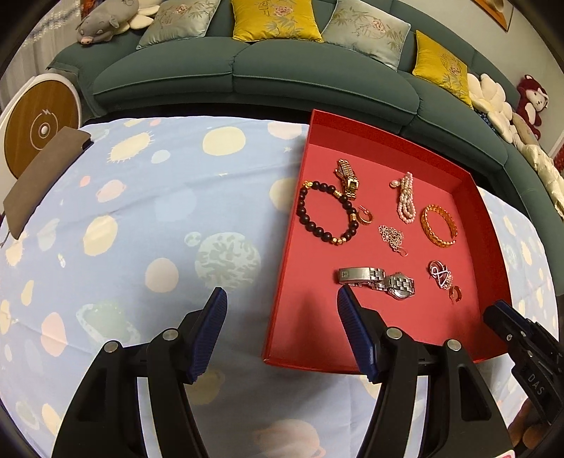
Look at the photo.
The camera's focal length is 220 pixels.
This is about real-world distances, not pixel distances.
> Can you measure pixel <120, 279> to pixel <403, 147>?
Roughly 0.324m.
> closer to camera: pixel <296, 126> or pixel <124, 212>?
Pixel <124, 212>.
> Camera-to-pixel <120, 279> range?
Roughly 0.141m.
> i need the depth for pixel <306, 272>
Roughly 0.167m.
